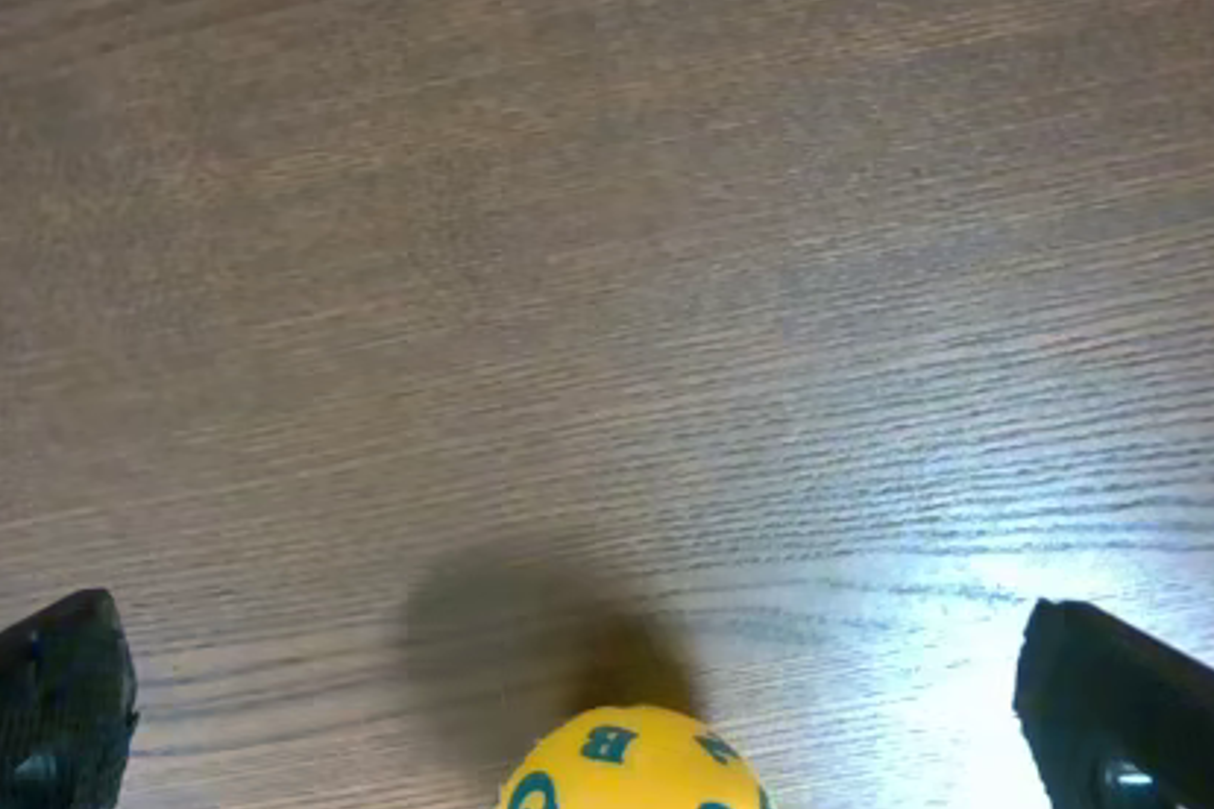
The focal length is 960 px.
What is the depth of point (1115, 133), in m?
0.212
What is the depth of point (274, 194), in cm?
21.3
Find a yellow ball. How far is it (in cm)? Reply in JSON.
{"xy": [631, 769], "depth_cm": 19.3}
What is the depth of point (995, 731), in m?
0.240
